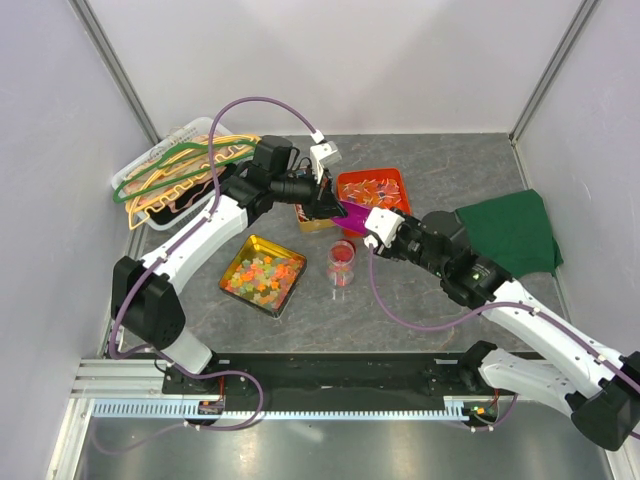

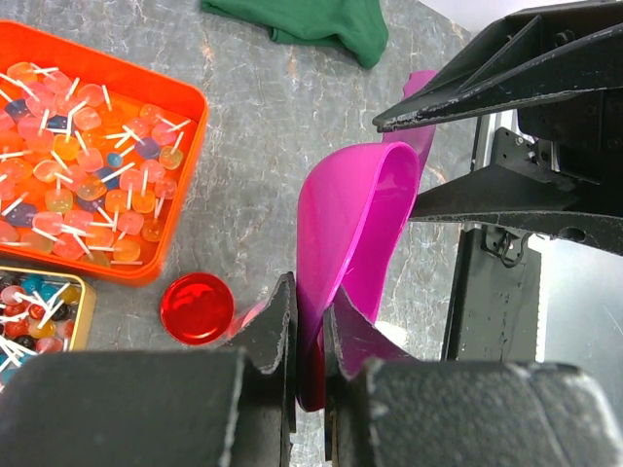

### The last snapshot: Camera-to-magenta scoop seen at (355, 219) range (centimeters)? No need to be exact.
Close to 12cm.

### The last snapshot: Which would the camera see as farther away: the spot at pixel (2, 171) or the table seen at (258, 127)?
The more distant is the table seen at (258, 127).

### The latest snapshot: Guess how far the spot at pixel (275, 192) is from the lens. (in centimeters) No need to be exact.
42cm.

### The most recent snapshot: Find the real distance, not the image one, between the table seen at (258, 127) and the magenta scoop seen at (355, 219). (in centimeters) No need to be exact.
They're about 34cm apart.

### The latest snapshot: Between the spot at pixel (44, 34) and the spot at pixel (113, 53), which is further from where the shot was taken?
The spot at pixel (113, 53) is deeper.

